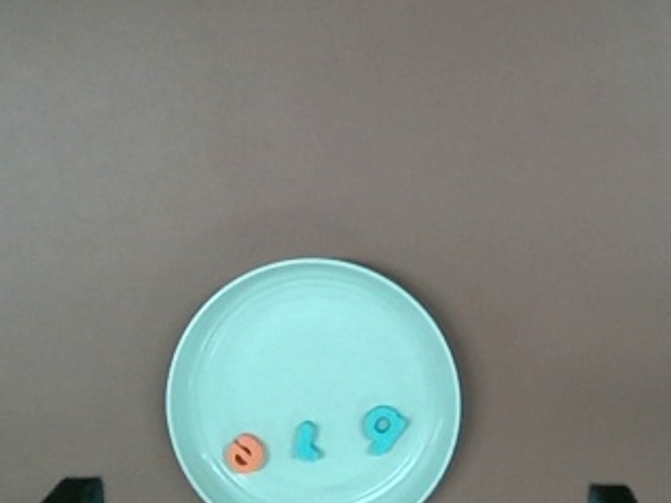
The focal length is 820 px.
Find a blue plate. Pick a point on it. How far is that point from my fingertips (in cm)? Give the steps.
Where the fingertips would meet: at (353, 502), depth: about 16.4 cm
Blue plate: at (314, 406), depth: about 57.2 cm
Ahead = object depth - fingertip depth = 57.2 - 16.4 = 40.8 cm
Right of the fingertips: about -5.4 cm
Down from the fingertips: about 8.2 cm
Total distance = sqrt(ahead^2 + right^2 + down^2) = sqrt(40.8^2 + (-5.4)^2 + 8.2^2) = 42.0 cm
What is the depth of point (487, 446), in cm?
57.3
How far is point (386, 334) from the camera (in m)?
0.569
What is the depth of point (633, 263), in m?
0.567
